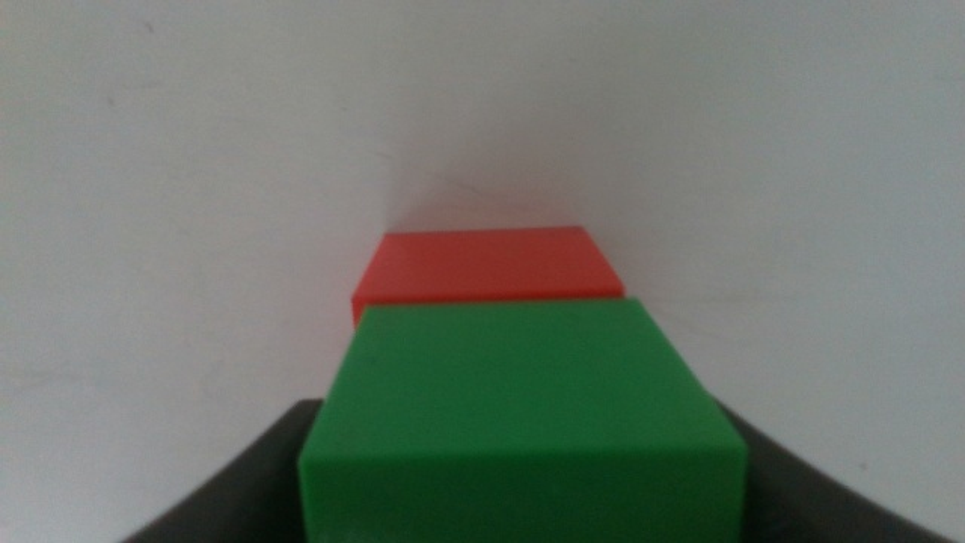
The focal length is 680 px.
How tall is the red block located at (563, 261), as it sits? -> about 41 mm
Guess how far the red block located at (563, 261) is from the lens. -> about 152 mm
